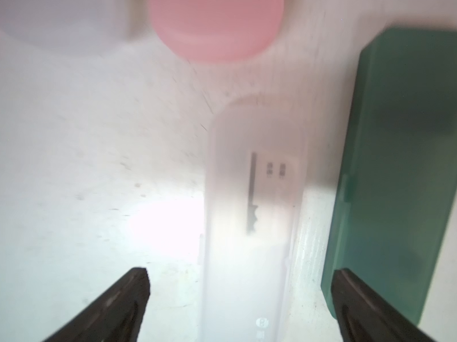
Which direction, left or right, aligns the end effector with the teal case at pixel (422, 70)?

right

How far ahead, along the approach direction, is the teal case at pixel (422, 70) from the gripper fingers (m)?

0.067 m

